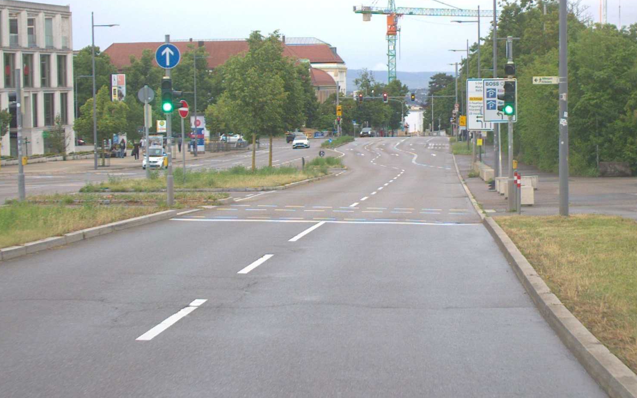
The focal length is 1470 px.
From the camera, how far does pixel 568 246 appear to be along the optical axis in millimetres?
20318

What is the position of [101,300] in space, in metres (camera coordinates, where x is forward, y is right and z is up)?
(13.98, -2.06, -0.95)

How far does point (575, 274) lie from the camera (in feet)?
51.9

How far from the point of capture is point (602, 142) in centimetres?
6849

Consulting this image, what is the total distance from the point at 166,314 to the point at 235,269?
4.50 meters

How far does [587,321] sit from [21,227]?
12063 mm

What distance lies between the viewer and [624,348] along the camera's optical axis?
408 inches

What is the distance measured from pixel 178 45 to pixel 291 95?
31624 mm

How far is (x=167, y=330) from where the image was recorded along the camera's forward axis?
11887 mm

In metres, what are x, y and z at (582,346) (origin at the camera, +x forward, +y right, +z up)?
(10.95, 1.97, -1.09)

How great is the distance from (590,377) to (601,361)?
20cm

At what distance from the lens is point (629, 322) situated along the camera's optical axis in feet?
39.1

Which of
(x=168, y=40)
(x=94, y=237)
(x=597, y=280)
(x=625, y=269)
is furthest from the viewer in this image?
(x=168, y=40)

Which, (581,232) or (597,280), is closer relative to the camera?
(597,280)

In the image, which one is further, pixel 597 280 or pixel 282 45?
pixel 282 45

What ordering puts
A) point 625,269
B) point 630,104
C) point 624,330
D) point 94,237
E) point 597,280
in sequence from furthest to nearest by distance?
1. point 630,104
2. point 94,237
3. point 625,269
4. point 597,280
5. point 624,330

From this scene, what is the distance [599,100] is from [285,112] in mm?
14617

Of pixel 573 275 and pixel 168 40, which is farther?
pixel 168 40

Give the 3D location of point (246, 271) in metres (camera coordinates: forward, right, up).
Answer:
(17.12, -0.84, -0.83)

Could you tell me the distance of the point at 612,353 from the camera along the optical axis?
1001 centimetres

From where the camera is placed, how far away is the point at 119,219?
25905 mm

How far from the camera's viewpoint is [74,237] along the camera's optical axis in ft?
71.8

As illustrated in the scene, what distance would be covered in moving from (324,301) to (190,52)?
71.6 feet
